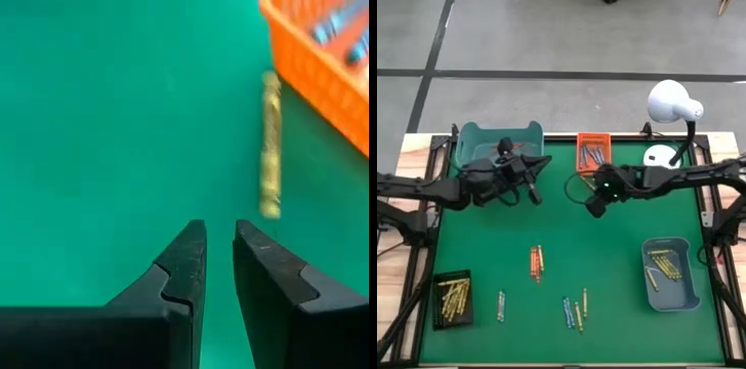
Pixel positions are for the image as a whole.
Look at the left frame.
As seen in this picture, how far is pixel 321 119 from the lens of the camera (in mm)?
181

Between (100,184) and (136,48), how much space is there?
8.7 cm

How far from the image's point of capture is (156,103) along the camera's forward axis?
0.20 m

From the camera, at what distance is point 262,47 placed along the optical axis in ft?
0.64

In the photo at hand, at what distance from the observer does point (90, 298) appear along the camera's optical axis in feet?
0.57

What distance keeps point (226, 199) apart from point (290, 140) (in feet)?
0.16

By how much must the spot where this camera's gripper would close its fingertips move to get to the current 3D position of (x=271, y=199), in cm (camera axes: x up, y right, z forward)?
(1.0, 3.2, 6.3)

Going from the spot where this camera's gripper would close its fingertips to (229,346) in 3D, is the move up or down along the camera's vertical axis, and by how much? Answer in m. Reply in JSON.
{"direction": "down", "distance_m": 0.060}

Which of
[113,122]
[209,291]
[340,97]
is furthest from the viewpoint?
[113,122]

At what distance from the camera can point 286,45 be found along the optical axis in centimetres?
14.7

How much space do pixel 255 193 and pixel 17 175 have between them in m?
0.14

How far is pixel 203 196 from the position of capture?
179 millimetres

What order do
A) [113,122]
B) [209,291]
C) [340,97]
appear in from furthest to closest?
[113,122]
[209,291]
[340,97]

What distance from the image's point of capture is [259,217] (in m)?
0.17

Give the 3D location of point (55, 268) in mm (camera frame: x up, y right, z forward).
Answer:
(-45, -68, 179)

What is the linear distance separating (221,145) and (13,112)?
128 mm

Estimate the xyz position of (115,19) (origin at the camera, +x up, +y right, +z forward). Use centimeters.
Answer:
(10.5, -4.4, 21.2)

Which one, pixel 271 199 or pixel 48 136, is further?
pixel 48 136

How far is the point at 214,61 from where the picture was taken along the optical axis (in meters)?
0.20

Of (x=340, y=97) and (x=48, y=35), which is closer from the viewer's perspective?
(x=340, y=97)

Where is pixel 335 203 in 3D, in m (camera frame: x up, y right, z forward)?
(-0.010, 0.079, 0.171)

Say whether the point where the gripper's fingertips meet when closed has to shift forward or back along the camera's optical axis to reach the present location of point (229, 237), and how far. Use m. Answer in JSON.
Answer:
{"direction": "forward", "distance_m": 0.064}

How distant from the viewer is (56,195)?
18.9cm

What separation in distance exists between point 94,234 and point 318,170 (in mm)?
125

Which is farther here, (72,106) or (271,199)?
(72,106)

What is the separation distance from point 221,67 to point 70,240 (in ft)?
0.43

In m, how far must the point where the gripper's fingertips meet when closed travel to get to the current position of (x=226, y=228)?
0.07
